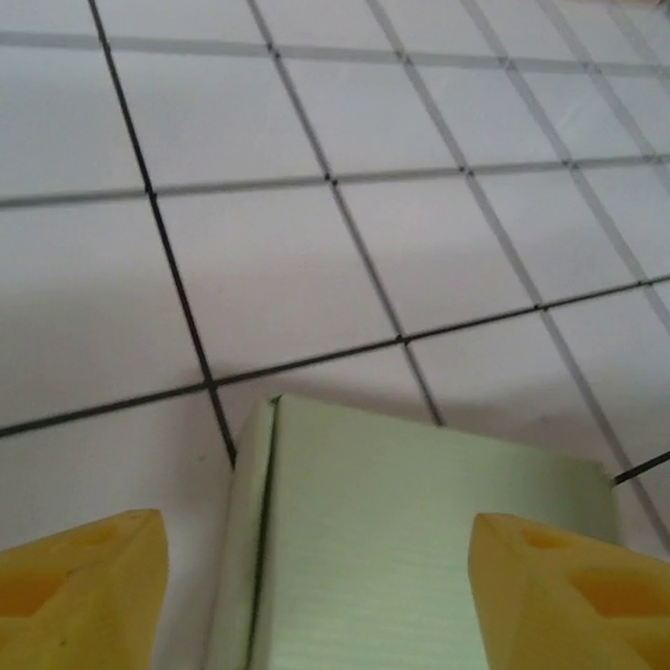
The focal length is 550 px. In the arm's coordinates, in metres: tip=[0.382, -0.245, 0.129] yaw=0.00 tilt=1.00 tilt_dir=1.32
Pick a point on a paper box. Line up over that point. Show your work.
Paper box: at (411, 517)
Going straight down, the gripper lands at: (193, 588)
Offset right in the image ≈ 0.063 m
Offset up in the image ≈ 0.021 m
Image right, in the arm's axes = (cos(yaw), sin(yaw)) = (cos(0.00), sin(0.00)) = (1.000, 0.000)
Image up, in the arm's axes = (-sin(yaw), cos(yaw)) = (0.000, 1.000)
Move = offset right · image right + offset up · image up = 0.063 · (1.000, 0.000) + 0.021 · (0.000, 1.000) = (0.063, 0.021) m
Target = tip + move = (0.382, -0.245) + (0.063, 0.021) = (0.445, -0.224) m
Length of the move = √(0.063² + 0.021²) = 0.066 m
Already lined up (within 0.02 m)? 0.066 ≥ 0.02, so no
